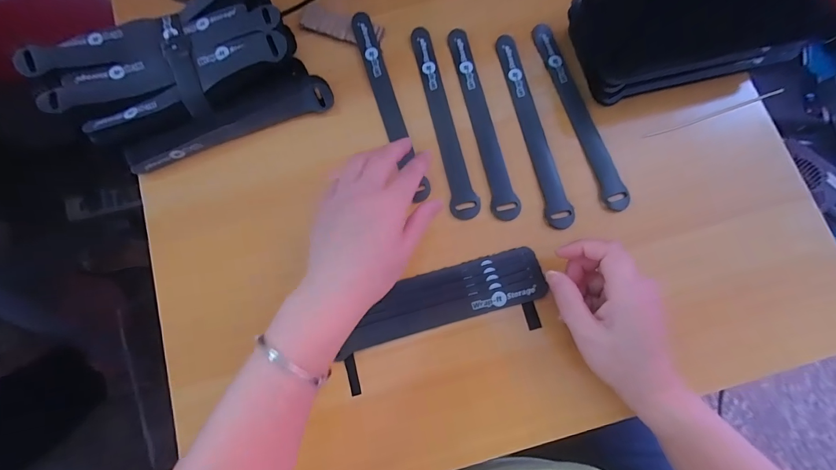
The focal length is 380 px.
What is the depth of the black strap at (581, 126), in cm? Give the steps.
Edge pixels: (534, 26), (622, 211)
Actual size ≈ 19.6 cm
Size in the image = sqrt((622 - 534)^2 + (211 - 26)^2) = 205 px
Depth = focal length * actual size / size in the image = 380 * 19.6 / 205 = 36.3 cm
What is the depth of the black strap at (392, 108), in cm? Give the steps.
Edge pixels: (356, 13), (423, 201)
Actual size ≈ 19.9 cm
Size in the image = sqrt((423 - 356)^2 + (201 - 13)^2) = 200 px
Depth = focal length * actual size / size in the image = 380 * 19.9 / 200 = 37.8 cm
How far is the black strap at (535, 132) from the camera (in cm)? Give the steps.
Edge pixels: (507, 34), (563, 229)
Actual size ≈ 19.4 cm
Size in the image = sqrt((563 - 507)^2 + (229 - 34)^2) = 203 px
Depth = focal length * actual size / size in the image = 380 * 19.4 / 203 = 36.3 cm
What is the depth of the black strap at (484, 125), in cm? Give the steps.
Edge pixels: (460, 29), (510, 220)
Actual size ≈ 19.5 cm
Size in the image = sqrt((510 - 460)^2 + (220 - 29)^2) = 197 px
Depth = focal length * actual size / size in the image = 380 * 19.5 / 197 = 37.6 cm
